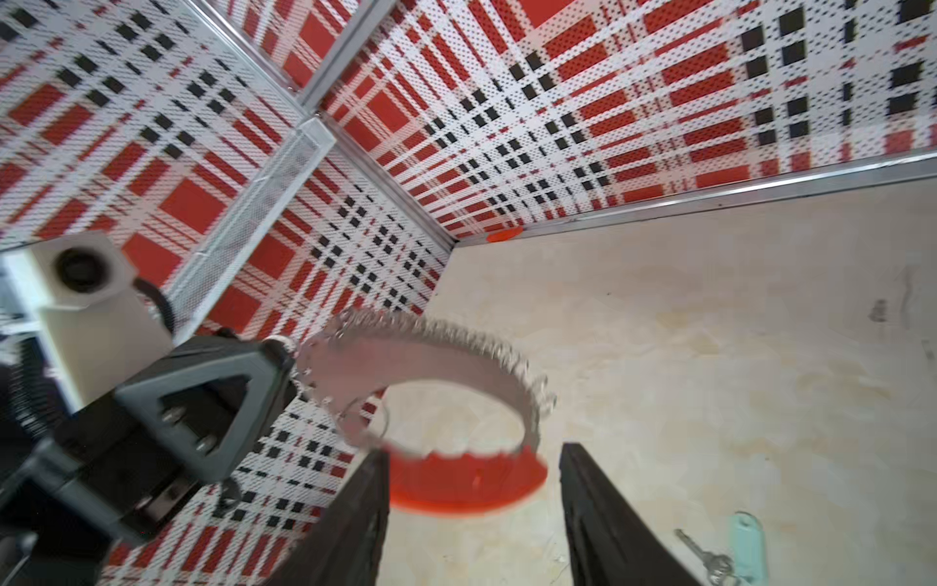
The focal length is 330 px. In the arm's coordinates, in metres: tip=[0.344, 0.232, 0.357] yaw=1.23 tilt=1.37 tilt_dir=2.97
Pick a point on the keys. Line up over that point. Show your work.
Keys: pixel (715, 563)
Spot straight below the gripper: below the image
Error right in the image ≈ 0.007 m
Error up in the image ≈ 0.026 m
Image right, in the arm's axes = (cos(yaw), sin(yaw)) = (cos(1.23), sin(1.23)) = (0.334, 0.942)
Image up, in the arm's axes = (-sin(yaw), cos(yaw)) = (-0.942, 0.334)
Move = error right × image right + error up × image up = 0.007 × (0.334, 0.942) + 0.026 × (-0.942, 0.334) = (-0.022, 0.015) m
Goal = tip + move = (0.344, 0.232) + (-0.022, 0.015) = (0.322, 0.247) m
Length of the move = √((-0.022)² + 0.015²) = 0.027 m
Already lined up (within 0.02 m)? 0.027 ≥ 0.02, so no
